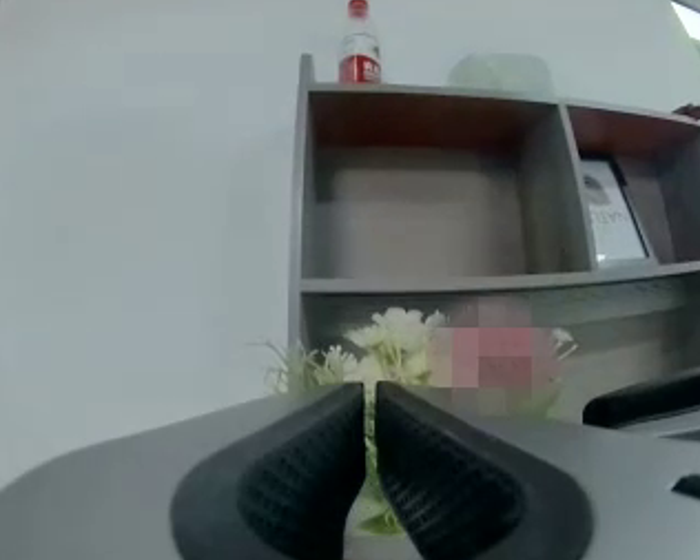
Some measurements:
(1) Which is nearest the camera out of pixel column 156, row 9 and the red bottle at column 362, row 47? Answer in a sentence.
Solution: In this photo, of pixel column 156, row 9 and the red bottle at column 362, row 47, the one closer to the camera is the red bottle at column 362, row 47.
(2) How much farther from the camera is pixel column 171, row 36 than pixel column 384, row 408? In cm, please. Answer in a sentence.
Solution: The depth gap between pixel column 384, row 408 and the farther pixel column 171, row 36 is 37.2 cm.
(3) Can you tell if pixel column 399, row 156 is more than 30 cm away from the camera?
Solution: Yes
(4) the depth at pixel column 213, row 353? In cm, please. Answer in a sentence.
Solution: From where the picture was taken, pixel column 213, row 353 is about 44.2 cm away.
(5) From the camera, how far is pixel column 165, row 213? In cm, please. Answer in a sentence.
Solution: Pixel column 165, row 213 lies at roughly 45.8 cm from the camera.
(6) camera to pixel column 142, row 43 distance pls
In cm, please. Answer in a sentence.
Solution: The camera sees pixel column 142, row 43 at a depth of 47.7 cm.
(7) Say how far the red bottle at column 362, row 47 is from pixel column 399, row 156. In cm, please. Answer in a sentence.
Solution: The distance separating the red bottle at column 362, row 47 and pixel column 399, row 156 is roughly 16.9 cm.
